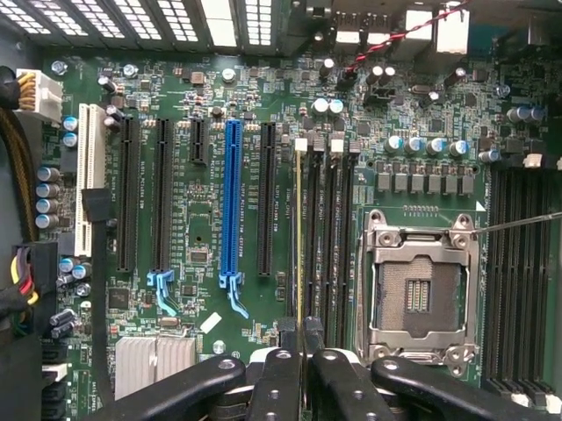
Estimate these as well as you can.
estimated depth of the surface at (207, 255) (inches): 8.2
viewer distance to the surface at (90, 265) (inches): 8.1
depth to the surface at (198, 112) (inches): 8.2
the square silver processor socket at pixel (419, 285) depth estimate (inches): 8.3
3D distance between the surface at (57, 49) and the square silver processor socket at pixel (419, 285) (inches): 10.3
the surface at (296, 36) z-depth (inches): 8.0
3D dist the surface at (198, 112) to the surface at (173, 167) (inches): 1.4
